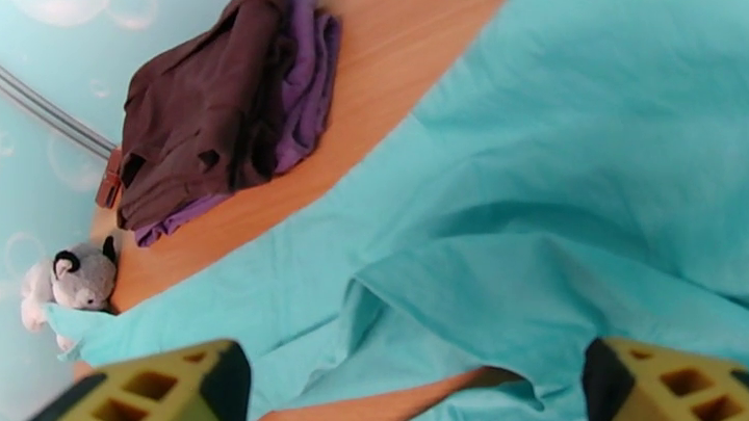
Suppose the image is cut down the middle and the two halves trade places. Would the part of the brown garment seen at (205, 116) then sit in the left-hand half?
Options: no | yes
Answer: no
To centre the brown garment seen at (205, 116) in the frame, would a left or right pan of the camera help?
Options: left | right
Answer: left
